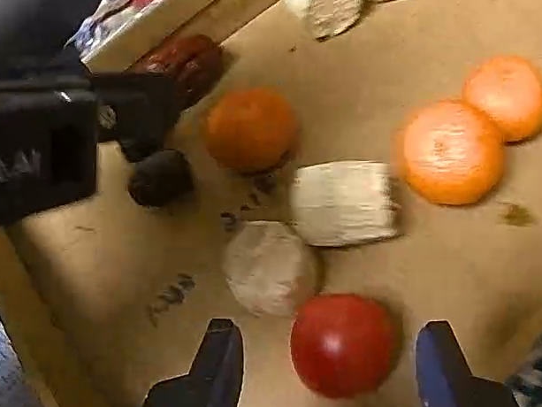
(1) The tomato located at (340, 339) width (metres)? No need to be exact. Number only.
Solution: 0.03
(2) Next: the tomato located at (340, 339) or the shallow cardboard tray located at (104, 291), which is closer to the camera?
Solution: tomato
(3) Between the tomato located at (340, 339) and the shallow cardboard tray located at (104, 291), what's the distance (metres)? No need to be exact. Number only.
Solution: 0.10
